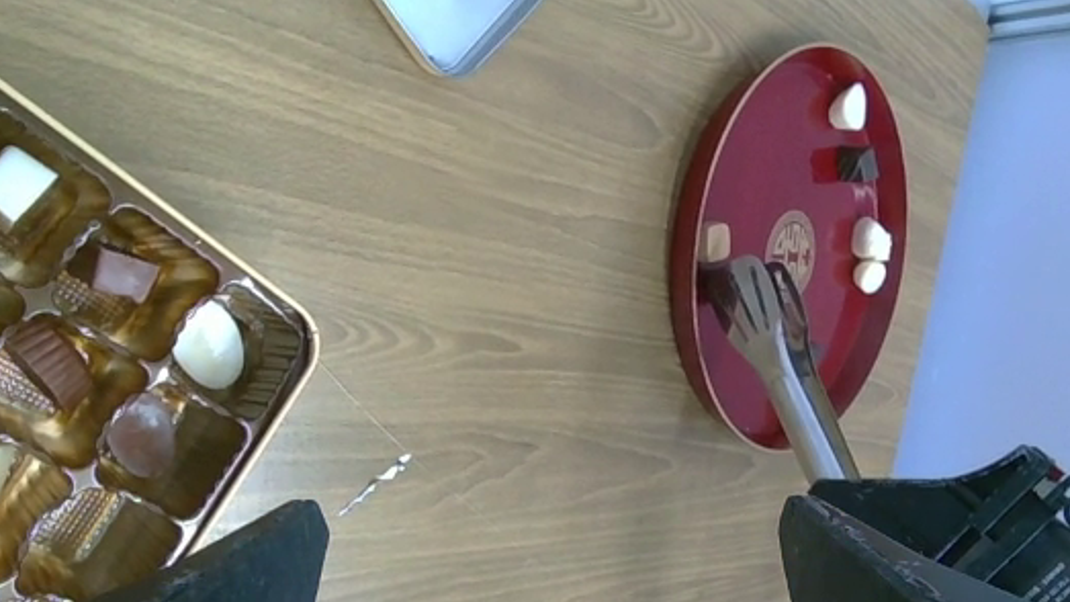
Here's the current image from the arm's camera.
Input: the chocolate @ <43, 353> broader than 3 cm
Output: no
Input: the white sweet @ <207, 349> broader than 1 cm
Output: yes
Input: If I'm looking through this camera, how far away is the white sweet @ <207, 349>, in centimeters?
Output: around 31.1 cm
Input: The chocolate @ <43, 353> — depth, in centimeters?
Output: around 27.5 cm
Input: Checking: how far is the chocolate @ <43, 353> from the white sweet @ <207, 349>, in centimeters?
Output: around 5.5 cm
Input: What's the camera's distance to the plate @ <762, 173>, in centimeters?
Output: around 57.6 cm
